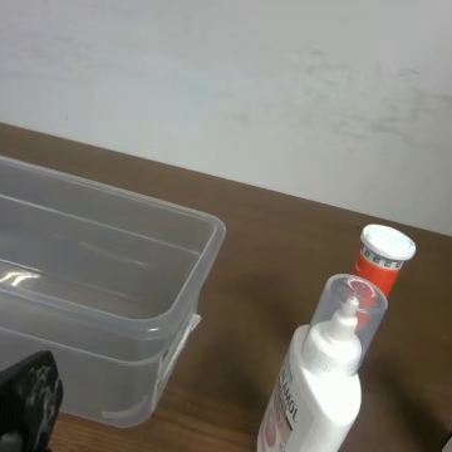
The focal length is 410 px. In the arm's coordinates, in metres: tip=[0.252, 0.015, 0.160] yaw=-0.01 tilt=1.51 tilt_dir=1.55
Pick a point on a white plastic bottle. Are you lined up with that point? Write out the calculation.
White plastic bottle: at (315, 401)
Where the gripper would land if lowered straight down: below the picture
Error right in the picture ≈ 0.046 m
Error up in the picture ≈ 0.062 m
Picture right, in the arm's axes = (cos(yaw), sin(yaw)) = (cos(-0.01), sin(-0.01)) = (1.000, -0.010)
Picture up, in the arm's axes = (-sin(yaw), cos(yaw)) = (0.010, 1.000)
Move = error right × picture right + error up × picture up = 0.046 × (1.000, -0.010) + 0.062 × (0.010, 1.000) = (0.047, 0.062) m
New position = tip + move = (0.252, 0.015) + (0.047, 0.062) = (0.299, 0.077) m
Distance to move = √(0.047² + 0.062²) = 0.078 m
Lined up (within 0.02 m)? 0.078 ≥ 0.02, so no
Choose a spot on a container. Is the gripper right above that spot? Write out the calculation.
Container: at (23, 259)
Where the gripper would land if lowered straight down: below the picture
Error right in the picture ≈ -0.175 m
Error up in the picture ≈ 0.229 m
Picture right, in the arm's axes = (cos(yaw), sin(yaw)) = (cos(-0.01), sin(-0.01)) = (1.000, -0.010)
Picture up, in the arm's axes = (-sin(yaw), cos(yaw)) = (0.010, 1.000)
Move = error right × picture right + error up × picture up = -0.175 × (1.000, -0.010) + 0.229 × (0.010, 1.000) = (-0.173, 0.231) m
New position = tip + move = (0.252, 0.015) + (-0.173, 0.231) = (0.079, 0.246) m
Distance to move = √((-0.173)² + 0.231²) = 0.289 m
Lined up (within 0.02 m)? 0.289 ≥ 0.02, so no
